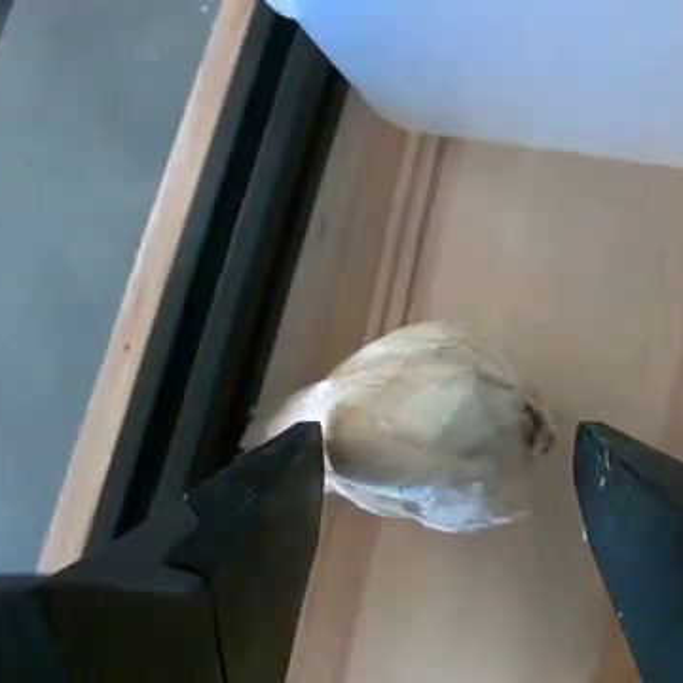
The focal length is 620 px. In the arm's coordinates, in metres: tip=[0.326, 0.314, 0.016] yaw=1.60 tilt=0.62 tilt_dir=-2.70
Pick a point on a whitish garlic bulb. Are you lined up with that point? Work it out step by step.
Whitish garlic bulb: pixel (425, 425)
Going straight down, the gripper lands at: (457, 454)
Gap right in the picture ≈ -0.005 m
Gap up in the picture ≈ 0.005 m
Picture right, in the arm's axes = (cos(yaw), sin(yaw)) = (cos(1.60), sin(1.60)) = (-0.029, 1.000)
Picture up, in the arm's axes = (-sin(yaw), cos(yaw)) = (-1.000, -0.029)
Move = gap right · picture right + gap up · picture up = -0.005 · (-0.029, 1.000) + 0.005 · (-1.000, -0.029) = (-0.005, -0.005) m
New position = tip + move = (0.326, 0.314) + (-0.005, -0.005) = (0.321, 0.309) m
Length of the move = √((-0.005)² + (-0.005)²) = 0.007 m
Lined up (within 0.02 m)? 0.007 < 0.02, so yes
